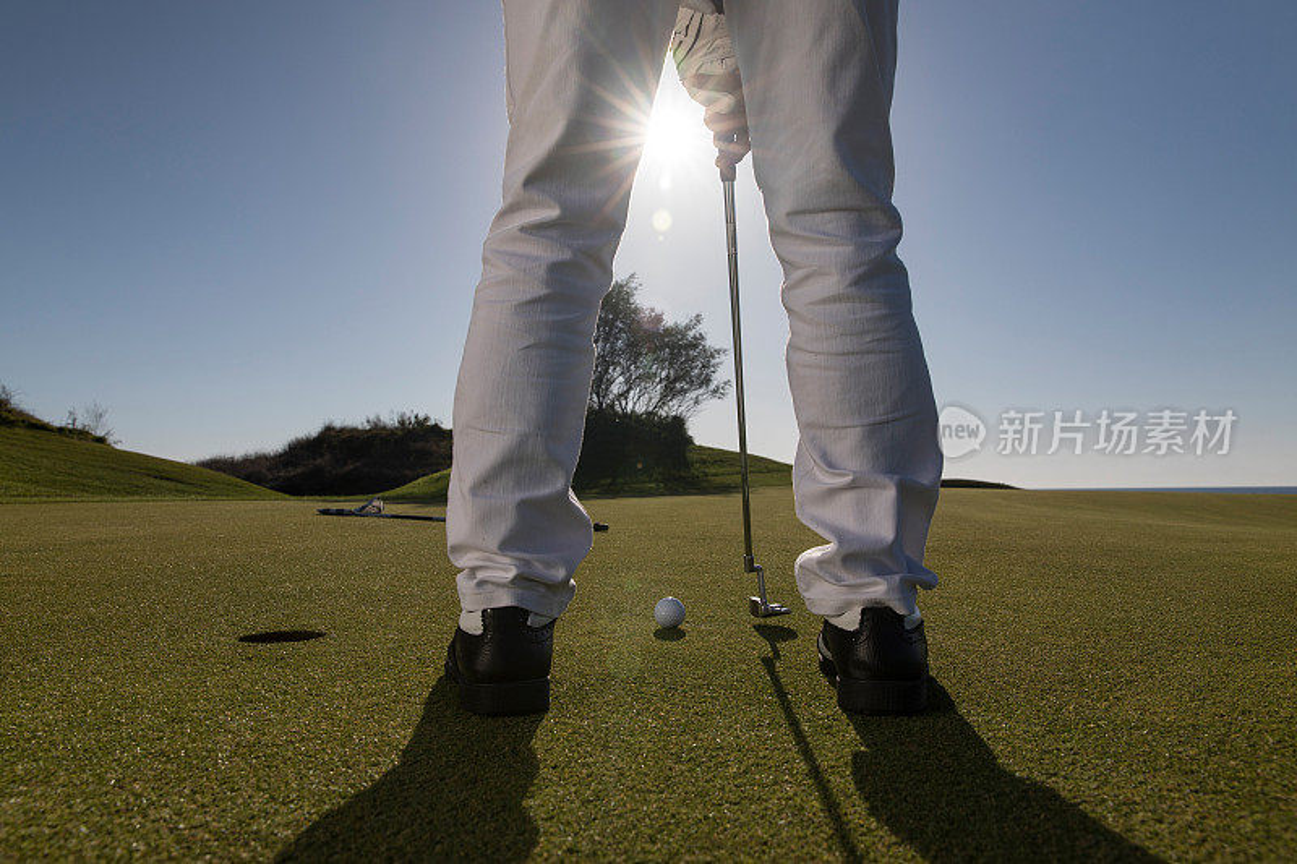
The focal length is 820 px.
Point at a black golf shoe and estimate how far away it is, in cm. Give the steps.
Position in the image: (876, 663)
Edge pixels: (822, 629), (926, 696)
Apparent size = sqrt((926 - 822)^2 + (696 - 629)^2) = 124 px
True size ≈ 11.1 cm
Depth = focal length * true size / apparent size = 820 * 11.1 / 124 = 73.4 cm
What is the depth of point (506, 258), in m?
0.81
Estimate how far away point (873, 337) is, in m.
0.81
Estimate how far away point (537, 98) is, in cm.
81.8
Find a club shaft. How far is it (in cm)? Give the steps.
Position in the image: (738, 362)
Edge pixels: (728, 180), (751, 569)
Apparent size = sqrt((751 - 728)^2 + (569 - 180)^2) = 390 px
True size ≈ 60.3 cm
Depth = focal length * true size / apparent size = 820 * 60.3 / 390 = 126.8 cm
